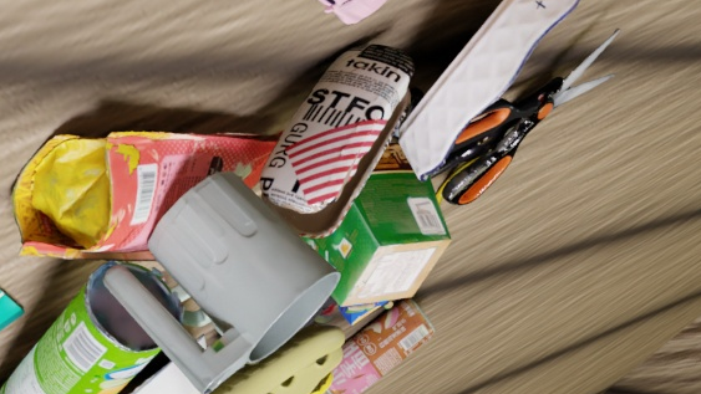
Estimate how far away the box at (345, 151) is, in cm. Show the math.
Edges: (395, 48), (285, 220)
Actual size parallel to the image plane ≈ 14.7 cm
Apparent size = √((395 - 285)² + (220 - 48)²) = 204 px
Focal length ≈ 1140 px
Distance = focal length × actual size / apparent size = 1140 × 14.7 / 204 = 82.1 cm
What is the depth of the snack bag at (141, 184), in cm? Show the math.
Edges: (13, 185), (256, 185)
Actual size parallel to the image plane ≈ 16.8 cm
Apparent size = 256 - 13 = 243 px
Distance = focal length × actual size / apparent size = 1140 × 16.8 / 243 = 78.8 cm
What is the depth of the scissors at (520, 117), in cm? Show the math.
Edges: (439, 190), (618, 30)
Actual size parallel to the image plane ≈ 22.6 cm
Apparent size = √((618 - 439)² + (190 - 30)²) = 240 px
Distance = focal length × actual size / apparent size = 1140 × 22.6 / 240 = 107.3 cm
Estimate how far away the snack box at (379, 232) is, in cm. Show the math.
Edges: (433, 185), (332, 298)
Actual size parallel to the image plane ≈ 12.8 cm
Apparent size = √((433 - 332)² + (298 - 185)²) = 152 px
Distance = focal length × actual size / apparent size = 1140 × 12.8 / 152 = 96.0 cm
